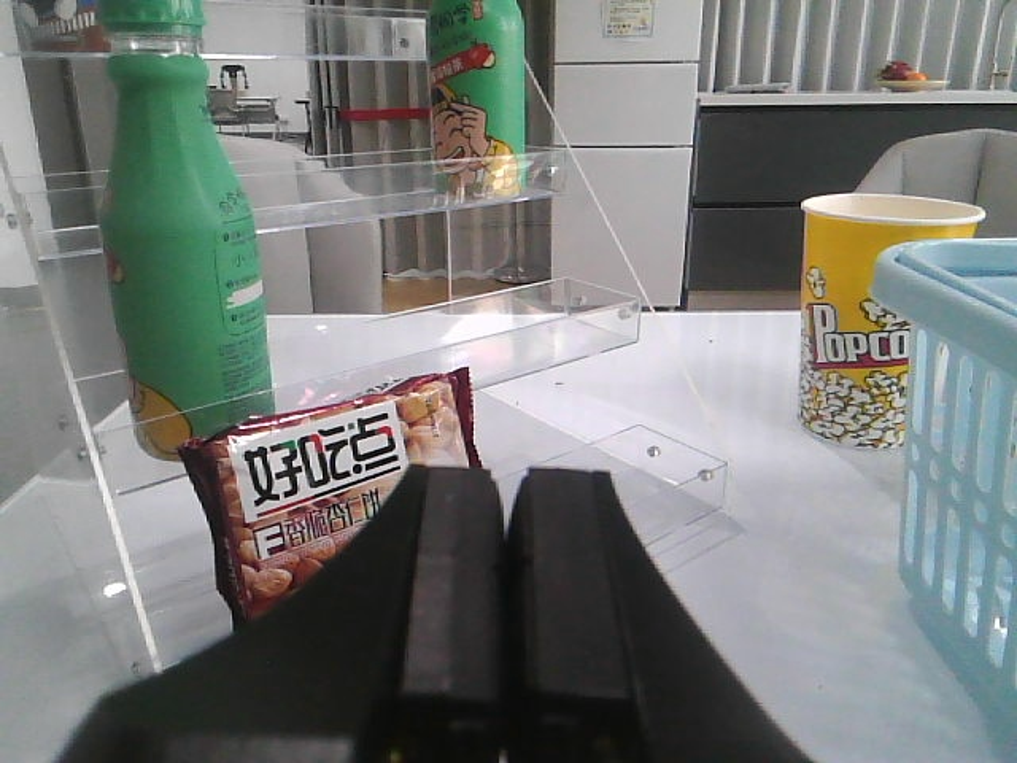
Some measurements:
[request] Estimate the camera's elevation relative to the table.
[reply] The camera is at 10.6 in.
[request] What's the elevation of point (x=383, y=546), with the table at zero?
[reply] Its height is 8.6 in.
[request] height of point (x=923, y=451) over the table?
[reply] It's 3.8 in up.
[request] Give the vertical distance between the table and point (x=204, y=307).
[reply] Its height is 6.9 in.
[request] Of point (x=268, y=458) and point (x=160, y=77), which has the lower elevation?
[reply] Point (x=268, y=458) is lower.
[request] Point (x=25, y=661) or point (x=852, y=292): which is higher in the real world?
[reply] It's point (x=852, y=292).
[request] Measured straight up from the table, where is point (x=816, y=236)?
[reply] Its height is 6.2 in.
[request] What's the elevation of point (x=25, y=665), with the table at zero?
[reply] It's 0.0 in up.
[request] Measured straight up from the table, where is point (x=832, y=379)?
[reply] It's 2.1 in up.
